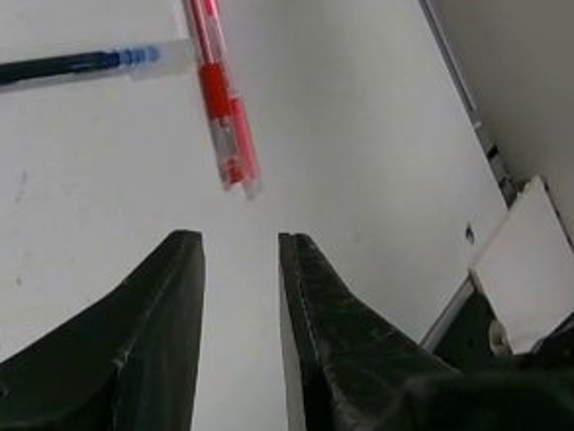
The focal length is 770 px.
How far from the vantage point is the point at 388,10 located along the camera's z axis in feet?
1.927

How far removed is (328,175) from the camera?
478mm

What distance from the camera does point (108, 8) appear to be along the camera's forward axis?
369 millimetres

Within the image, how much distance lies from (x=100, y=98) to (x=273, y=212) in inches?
4.81

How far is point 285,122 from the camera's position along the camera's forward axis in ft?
1.498

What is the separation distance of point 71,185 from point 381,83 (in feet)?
0.944

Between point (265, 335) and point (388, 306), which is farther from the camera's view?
point (388, 306)

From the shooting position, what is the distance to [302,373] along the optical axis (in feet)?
0.274

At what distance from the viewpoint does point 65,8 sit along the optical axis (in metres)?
0.348

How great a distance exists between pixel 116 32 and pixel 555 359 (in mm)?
297

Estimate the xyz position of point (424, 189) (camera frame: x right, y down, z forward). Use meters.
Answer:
(0.100, -0.020, 0.567)

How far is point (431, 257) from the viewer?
1.810 ft

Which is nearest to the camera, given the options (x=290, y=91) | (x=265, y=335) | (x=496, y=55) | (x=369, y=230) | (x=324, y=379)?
(x=324, y=379)

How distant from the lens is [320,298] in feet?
0.346

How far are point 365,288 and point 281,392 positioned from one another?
0.104 m

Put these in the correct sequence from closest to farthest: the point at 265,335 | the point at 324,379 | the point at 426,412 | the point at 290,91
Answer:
the point at 426,412 → the point at 324,379 → the point at 265,335 → the point at 290,91

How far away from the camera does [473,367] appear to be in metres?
0.551

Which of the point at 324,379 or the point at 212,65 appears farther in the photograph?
the point at 212,65

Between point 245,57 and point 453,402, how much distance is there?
42.0cm

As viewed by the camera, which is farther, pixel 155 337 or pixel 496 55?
pixel 496 55

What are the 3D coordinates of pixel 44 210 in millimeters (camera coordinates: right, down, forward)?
(-101, -2, 318)

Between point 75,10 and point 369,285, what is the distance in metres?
0.245

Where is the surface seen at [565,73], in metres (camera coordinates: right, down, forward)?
(0.248, -0.127, 0.681)
